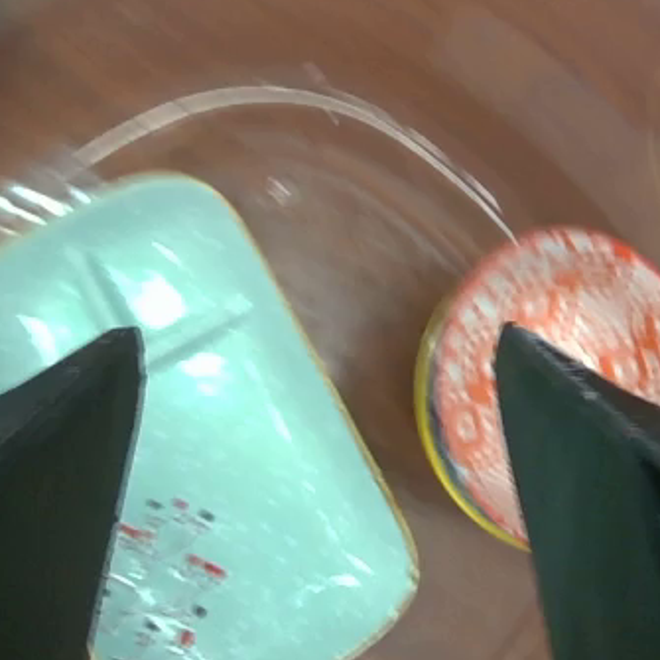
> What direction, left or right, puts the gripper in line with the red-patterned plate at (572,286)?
right
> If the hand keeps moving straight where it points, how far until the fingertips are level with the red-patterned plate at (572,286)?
approx. 0.095 meters
